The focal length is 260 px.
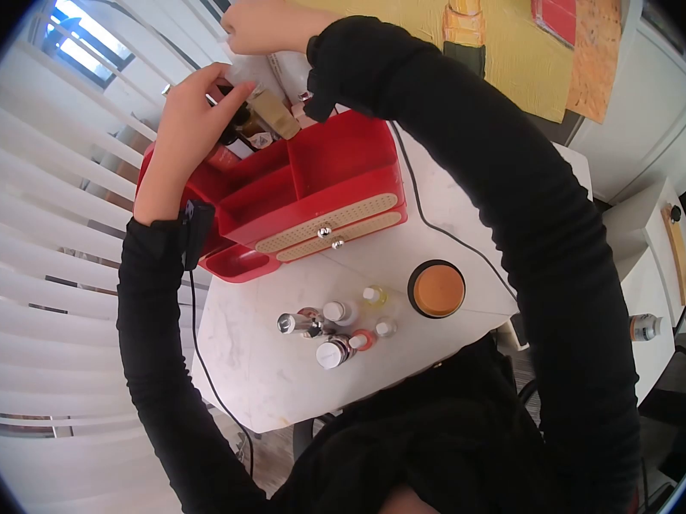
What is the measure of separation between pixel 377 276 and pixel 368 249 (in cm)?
4.5

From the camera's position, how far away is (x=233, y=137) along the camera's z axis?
0.924ft

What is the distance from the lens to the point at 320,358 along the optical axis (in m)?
0.329

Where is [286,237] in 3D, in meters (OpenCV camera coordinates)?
(-0.074, -0.026, 0.336)

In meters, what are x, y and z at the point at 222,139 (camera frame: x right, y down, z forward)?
(-0.148, -0.146, 0.277)

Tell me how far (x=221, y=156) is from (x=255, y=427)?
47.0 cm

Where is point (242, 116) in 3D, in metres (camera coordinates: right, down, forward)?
(-0.122, -0.172, 0.270)

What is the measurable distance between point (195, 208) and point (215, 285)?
0.317m

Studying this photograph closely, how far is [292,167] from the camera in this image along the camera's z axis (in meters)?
0.282

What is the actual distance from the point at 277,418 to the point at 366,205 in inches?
15.54

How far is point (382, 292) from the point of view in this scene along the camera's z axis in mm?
366

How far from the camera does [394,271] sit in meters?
0.399

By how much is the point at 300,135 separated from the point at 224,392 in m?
0.487

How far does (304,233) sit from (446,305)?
197 millimetres

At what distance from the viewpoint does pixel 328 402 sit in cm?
38.3

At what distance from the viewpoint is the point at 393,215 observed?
36.4 centimetres

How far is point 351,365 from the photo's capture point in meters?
0.387

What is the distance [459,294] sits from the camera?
28.1 centimetres
